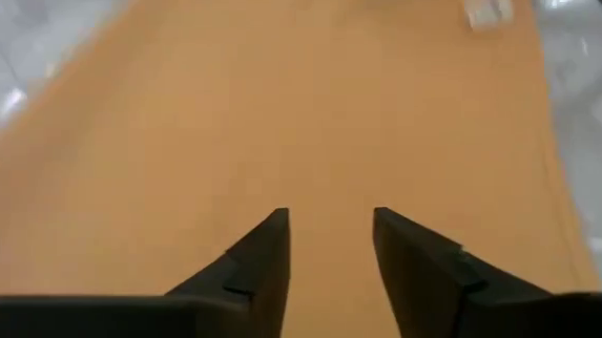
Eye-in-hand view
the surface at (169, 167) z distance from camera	8.5 inches
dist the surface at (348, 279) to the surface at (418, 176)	3.3 inches
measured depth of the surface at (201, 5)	13.2 inches
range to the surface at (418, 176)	8.6 inches
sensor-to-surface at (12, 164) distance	8.4 inches
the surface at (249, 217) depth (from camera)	7.7 inches
